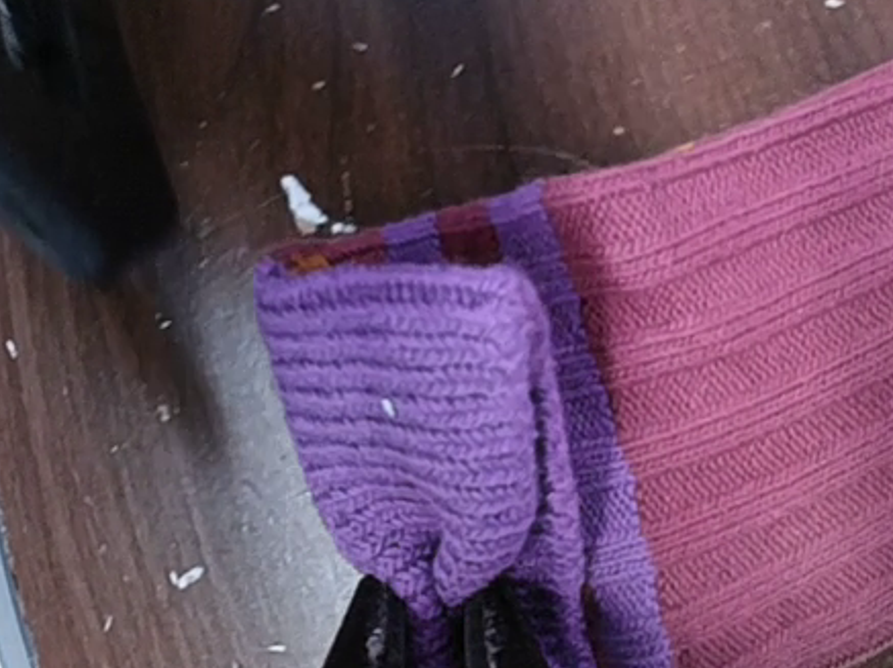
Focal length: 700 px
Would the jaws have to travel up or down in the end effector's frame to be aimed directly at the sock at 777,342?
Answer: up
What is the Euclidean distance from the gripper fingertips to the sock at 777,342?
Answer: 62 mm
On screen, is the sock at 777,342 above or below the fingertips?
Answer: above
